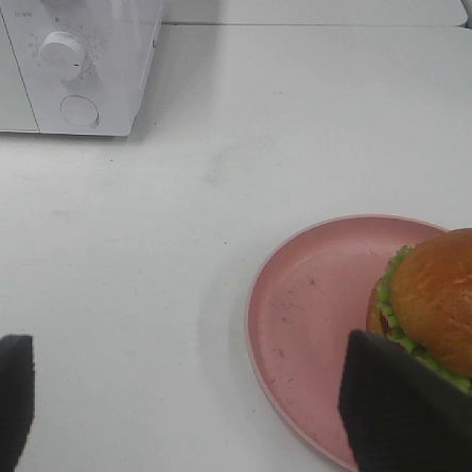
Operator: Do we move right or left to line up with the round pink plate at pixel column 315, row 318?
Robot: right
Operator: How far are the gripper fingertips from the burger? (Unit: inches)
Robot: 9.2
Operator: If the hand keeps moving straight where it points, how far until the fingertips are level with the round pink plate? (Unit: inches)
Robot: 9.7
